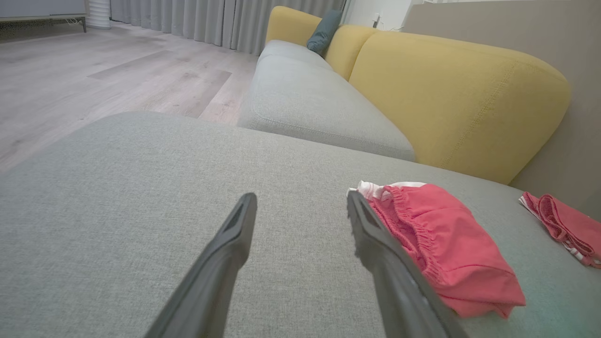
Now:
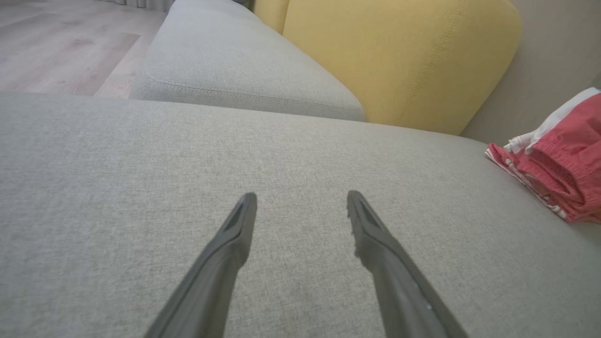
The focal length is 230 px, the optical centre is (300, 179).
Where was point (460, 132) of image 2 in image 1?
[509, 182]
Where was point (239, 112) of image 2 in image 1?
[320, 145]
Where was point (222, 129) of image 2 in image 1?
[312, 155]
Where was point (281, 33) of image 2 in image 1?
[348, 79]
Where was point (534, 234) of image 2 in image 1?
[538, 261]
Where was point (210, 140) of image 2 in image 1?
[306, 160]
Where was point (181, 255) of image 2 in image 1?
[299, 212]
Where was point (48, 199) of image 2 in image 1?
[237, 177]
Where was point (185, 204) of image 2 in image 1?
[298, 191]
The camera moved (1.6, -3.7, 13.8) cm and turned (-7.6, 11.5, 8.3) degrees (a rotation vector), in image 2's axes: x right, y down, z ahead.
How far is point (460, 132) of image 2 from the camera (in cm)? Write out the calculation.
Same point in image 1: (509, 182)
Lens distortion: too large to triangulate
Estimated depth ≈ 71.0 cm
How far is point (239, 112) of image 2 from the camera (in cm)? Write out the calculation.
Same point in image 1: (320, 145)
Lens distortion: small
With the camera's turn undone = (320, 145) rotated by (7.6, -11.5, -8.3) degrees = (266, 114)
Parallax in x = 266 − 239 = 27 px
Pixels from centre = 266 − 300 = -34 px
Depth = (focal length × move right − pixels from centre × move ahead) / parallax = (230 × 1.6 − (-34) × 13.8) / 27 = (368 − (-469.2)) / 27 = 837.2 / 27 = 31.0 cm
